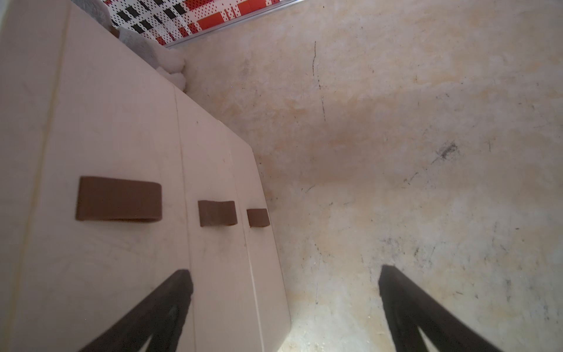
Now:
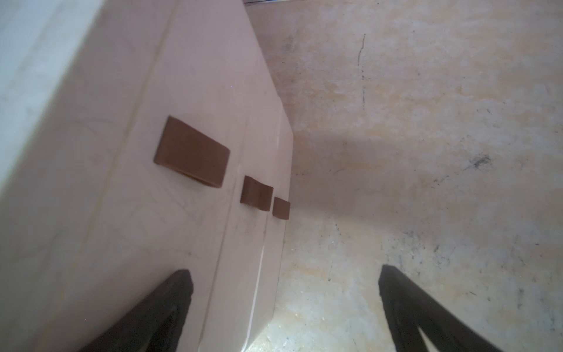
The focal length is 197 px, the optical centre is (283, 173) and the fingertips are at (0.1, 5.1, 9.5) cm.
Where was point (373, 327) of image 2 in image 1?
[366, 345]
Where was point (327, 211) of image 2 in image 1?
[305, 232]
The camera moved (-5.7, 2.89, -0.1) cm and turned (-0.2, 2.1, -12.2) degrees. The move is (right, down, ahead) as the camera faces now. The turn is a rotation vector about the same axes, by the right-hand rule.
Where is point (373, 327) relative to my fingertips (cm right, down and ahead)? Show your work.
In image 1: (366, 345)
Lens distortion: small
Without the rotation = (366, 345) rotated by (0.2, -2.1, 12.2) degrees = (320, 355)
Parallax in x = 320 − 373 = -53 px
Pixels from centre = 320 − 283 = 37 px
Depth = (focal length × move right − pixels from centre × move ahead) / parallax = (197 × (-5.7) − 37 × (-0.1)) / (-53) = (-1122.9 − (-3.7)) / (-53) = -1119.2 / (-53) = 21.1 cm
Right of the camera ≈ 9.6 cm
Down from the camera ≈ 15.4 cm
From the fingertips = (right, down, depth) − fingertips = (9.6, 15.4, 21.1) − (0.1, 5.1, 9.5) = (9.5, 10.3, 11.6) cm
If I closed now, would that point be between the fingertips? no
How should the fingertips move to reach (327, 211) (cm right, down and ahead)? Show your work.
In image 1: (305, 232)
Lens distortion: small
Without the rotation = (305, 232) rotated by (0.2, -2.1, 12.2) degrees = (285, 234)
Parallax in x = 285 − 327 = -42 px
Pixels from centre = 285 − 283 = 2 px
Depth = (focal length × move right − pixels from centre × move ahead) / parallax = (197 × (-5.7) − 2 × (-0.1)) / (-42) = (-1122.9 − (-0.2)) / (-42) = -1122.7 / (-42) = 26.7 cm
Right of the camera ≈ 6.0 cm
Down from the camera ≈ 4.9 cm
From the fingertips = (right, down, depth) − fingertips = (6.0, 4.9, 26.7) − (0.1, 5.1, 9.5) = (5.9, -0.2, 17.2) cm
If I closed now, would that point be between the fingertips? no
